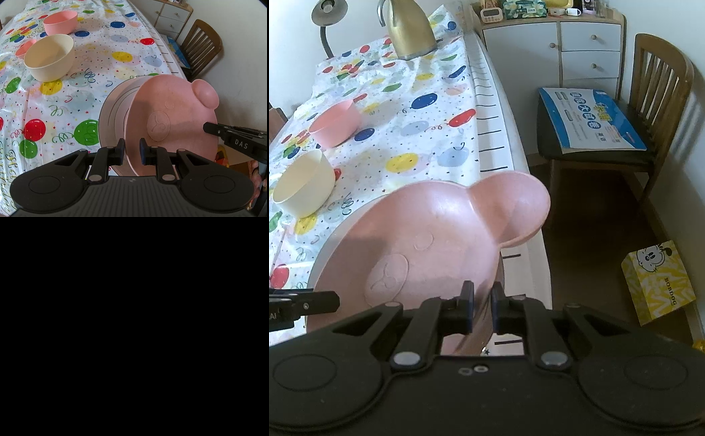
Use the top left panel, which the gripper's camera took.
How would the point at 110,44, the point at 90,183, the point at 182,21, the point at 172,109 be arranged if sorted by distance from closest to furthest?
the point at 90,183
the point at 172,109
the point at 110,44
the point at 182,21

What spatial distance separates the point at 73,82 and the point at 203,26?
1.05m

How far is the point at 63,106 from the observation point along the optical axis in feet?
0.67

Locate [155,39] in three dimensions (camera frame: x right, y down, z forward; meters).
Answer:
(0.079, -0.237, 0.361)

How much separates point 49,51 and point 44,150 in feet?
0.74

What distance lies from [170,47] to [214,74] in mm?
412

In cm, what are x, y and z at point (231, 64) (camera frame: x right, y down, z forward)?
(70.0, -33.0, 62.4)

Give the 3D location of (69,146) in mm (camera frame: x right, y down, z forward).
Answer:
(-101, 57, 178)

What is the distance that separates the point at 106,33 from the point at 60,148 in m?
0.34

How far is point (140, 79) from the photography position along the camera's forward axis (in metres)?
0.22

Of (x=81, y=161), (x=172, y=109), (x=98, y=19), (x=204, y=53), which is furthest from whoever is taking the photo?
(x=204, y=53)

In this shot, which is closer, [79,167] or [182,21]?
[79,167]

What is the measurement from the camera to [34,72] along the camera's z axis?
0.17 m

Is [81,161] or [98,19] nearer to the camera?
[81,161]

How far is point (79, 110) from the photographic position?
207mm

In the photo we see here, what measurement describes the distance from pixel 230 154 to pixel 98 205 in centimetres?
110.7

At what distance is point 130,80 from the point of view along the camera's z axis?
8.44 inches

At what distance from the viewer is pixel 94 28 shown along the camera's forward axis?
0.32m

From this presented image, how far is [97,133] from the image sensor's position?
19.9 centimetres

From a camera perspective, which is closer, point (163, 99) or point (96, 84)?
point (163, 99)

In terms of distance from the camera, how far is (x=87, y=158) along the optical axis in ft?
0.28

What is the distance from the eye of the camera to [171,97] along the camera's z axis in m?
0.21
